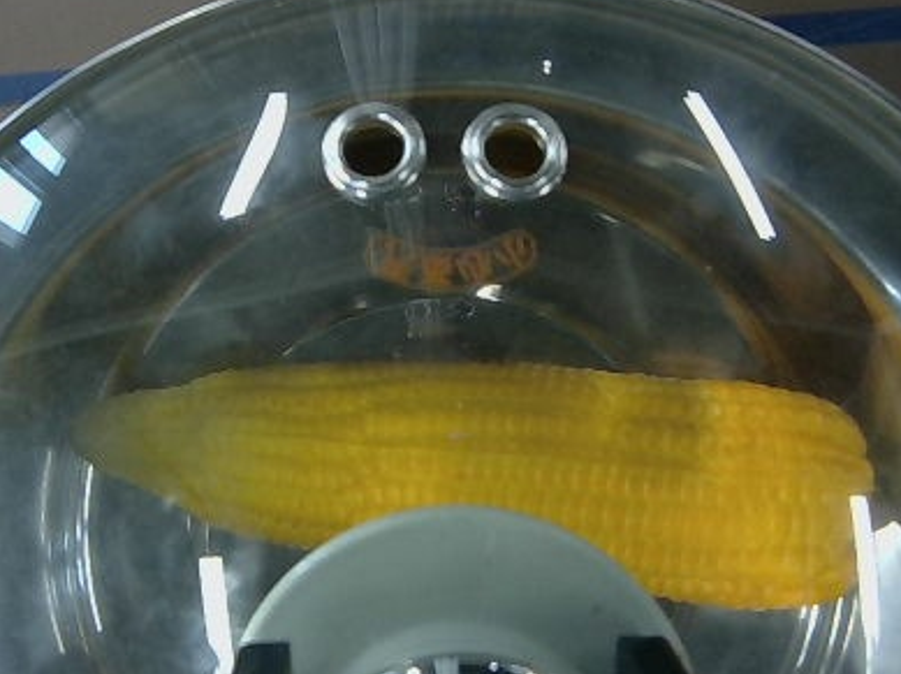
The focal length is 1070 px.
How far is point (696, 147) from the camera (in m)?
0.195
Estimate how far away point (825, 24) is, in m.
0.313
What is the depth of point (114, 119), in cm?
19.1
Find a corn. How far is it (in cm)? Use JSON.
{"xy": [719, 487], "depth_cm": 22.3}
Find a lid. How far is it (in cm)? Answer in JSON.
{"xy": [420, 165], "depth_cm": 21.2}
